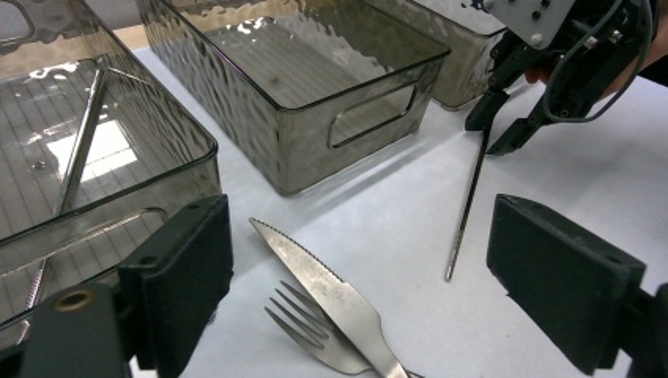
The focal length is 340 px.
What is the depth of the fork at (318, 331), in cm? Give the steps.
Real size ≈ 1.9 cm
Opposite edges: (303, 346), (330, 320)
Size in the image = √((330 - 303)² + (346 - 320)²) = 37 px
Depth = focal length × real size / size in the image = 340 × 1.9 / 37 = 17.5 cm
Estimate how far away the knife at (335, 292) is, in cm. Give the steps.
Real size ≈ 2.0 cm
Opposite edges: (320, 306), (347, 282)
Size in the image = √((347 - 320)² + (306 - 282)²) = 36 px
Depth = focal length × real size / size in the image = 340 × 2.0 / 36 = 18.9 cm
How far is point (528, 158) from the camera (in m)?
0.303
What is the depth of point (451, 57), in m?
0.308
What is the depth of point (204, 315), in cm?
8.1
